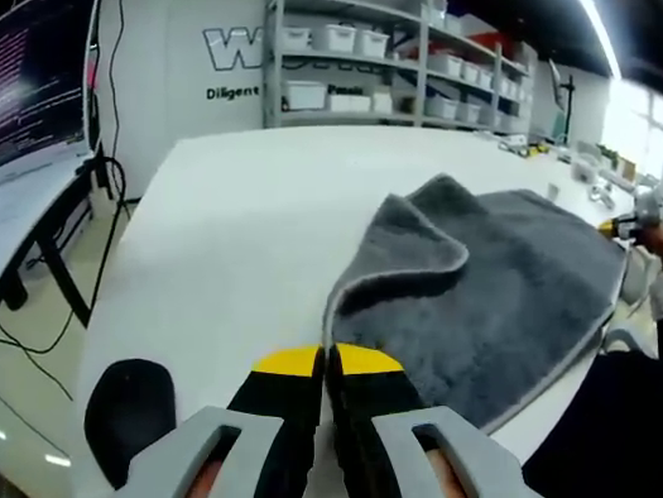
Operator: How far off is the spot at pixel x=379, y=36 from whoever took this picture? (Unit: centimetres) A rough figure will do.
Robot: 185 cm
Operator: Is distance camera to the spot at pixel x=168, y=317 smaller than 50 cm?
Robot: yep
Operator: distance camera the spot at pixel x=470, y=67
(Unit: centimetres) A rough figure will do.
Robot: 246 cm
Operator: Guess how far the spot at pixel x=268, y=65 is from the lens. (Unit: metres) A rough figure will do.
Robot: 2.14 m
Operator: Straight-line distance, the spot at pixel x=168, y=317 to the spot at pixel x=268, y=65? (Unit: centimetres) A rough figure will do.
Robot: 273 cm
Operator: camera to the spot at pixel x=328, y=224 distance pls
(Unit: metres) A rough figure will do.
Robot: 0.35 m
